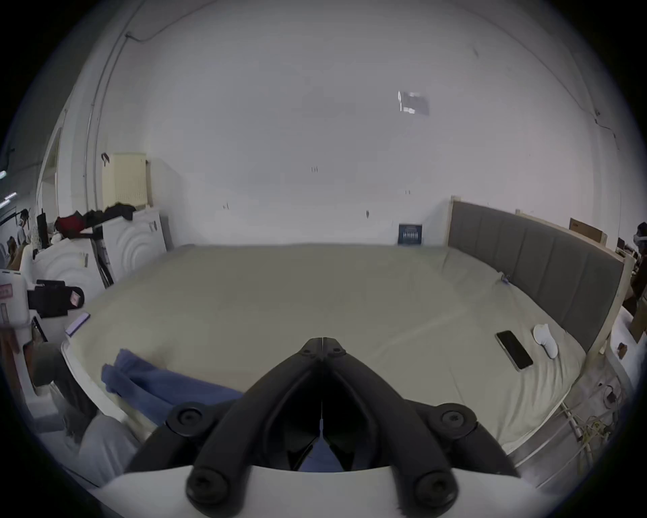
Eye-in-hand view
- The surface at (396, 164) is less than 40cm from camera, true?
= no
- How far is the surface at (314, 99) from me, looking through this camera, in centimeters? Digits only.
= 94.2
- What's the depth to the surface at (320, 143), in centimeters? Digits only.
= 105.5
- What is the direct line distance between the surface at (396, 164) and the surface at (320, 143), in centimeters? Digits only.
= 49.8
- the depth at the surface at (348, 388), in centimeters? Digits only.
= 6.5
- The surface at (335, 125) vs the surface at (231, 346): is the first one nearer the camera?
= no
